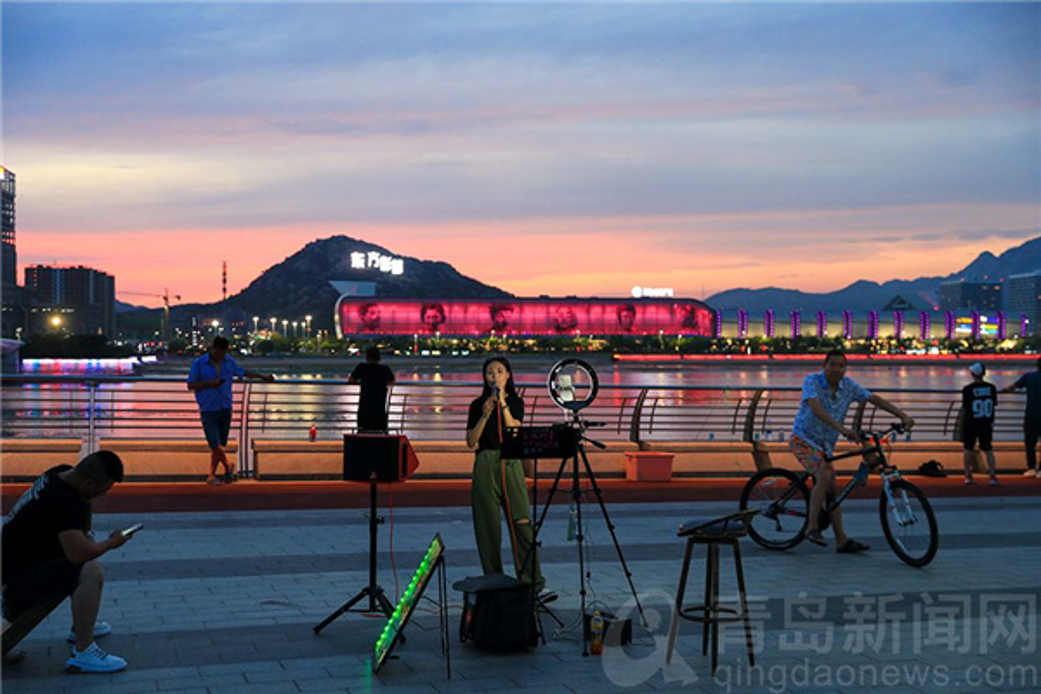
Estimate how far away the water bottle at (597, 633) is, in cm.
771.1
